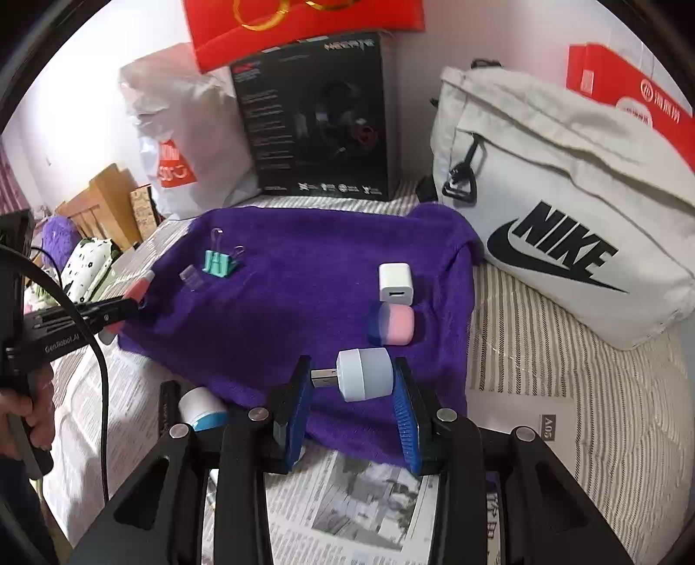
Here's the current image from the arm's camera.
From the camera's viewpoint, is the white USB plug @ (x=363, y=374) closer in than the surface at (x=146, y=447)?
Yes.
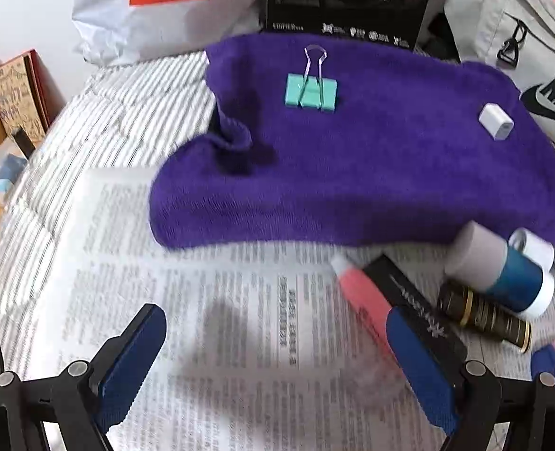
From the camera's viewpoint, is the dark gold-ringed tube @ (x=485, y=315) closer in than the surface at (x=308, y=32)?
Yes.
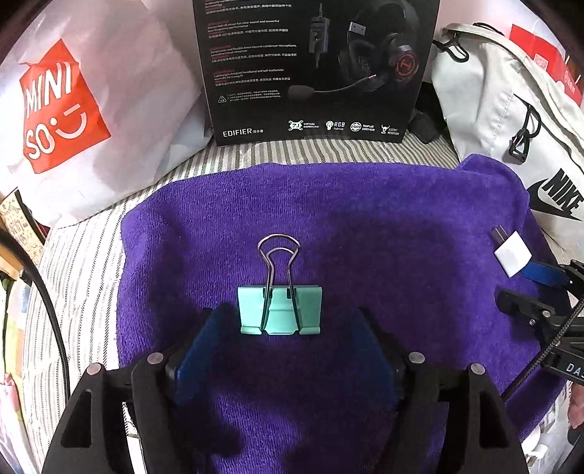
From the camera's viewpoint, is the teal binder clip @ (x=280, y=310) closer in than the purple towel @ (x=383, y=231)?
Yes.
